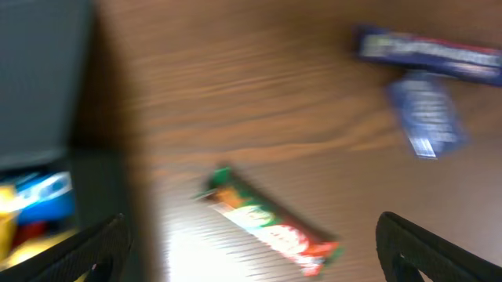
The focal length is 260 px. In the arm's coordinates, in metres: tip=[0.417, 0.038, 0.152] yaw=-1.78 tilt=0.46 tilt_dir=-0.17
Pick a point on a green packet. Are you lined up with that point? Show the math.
Green packet: pixel (303, 244)
Where the gripper would land: (252, 178)
Gap right in the image ≈ 0.050 m
Gap up in the image ≈ -0.061 m
Image right, in the arm's axes = (cos(yaw), sin(yaw)) = (cos(-1.78), sin(-1.78)) = (-0.208, -0.978)
Image up, in the arm's axes = (-sin(yaw), cos(yaw)) = (0.978, -0.208)
Move = gap right × image right + gap up × image up = 0.050 × (-0.208, -0.978) + (-0.061) × (0.978, -0.208) = (-0.070, -0.036) m
Goal = tip + move = (0.417, 0.038) + (-0.070, -0.036) = (0.347, 0.002) m
Length of the move = √((-0.070)² + (-0.036)²) = 0.079 m
Lined up (within 0.02 m)? 0.079 ≥ 0.02, so no
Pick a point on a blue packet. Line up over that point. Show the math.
Blue packet: pixel (469, 63)
Where the gripper would land: (252, 178)
Gap right in the image ≈ 0.198 m
Gap up in the image ≈ 0.111 m
Image right, in the arm's axes = (cos(yaw), sin(yaw)) = (cos(-1.78), sin(-1.78)) = (-0.208, -0.978)
Image up, in the arm's axes = (-sin(yaw), cos(yaw)) = (0.978, -0.208)
Move = gap right × image right + gap up × image up = 0.198 × (-0.208, -0.978) + 0.111 × (0.978, -0.208) = (0.067, -0.217) m
Goal = tip + move = (0.417, 0.038) + (0.067, -0.217) = (0.484, -0.179) m
Length of the move = √(0.067² + (-0.217)²) = 0.227 m
Lined up before moving (within 0.02 m)? 0.227 ≥ 0.02, so no
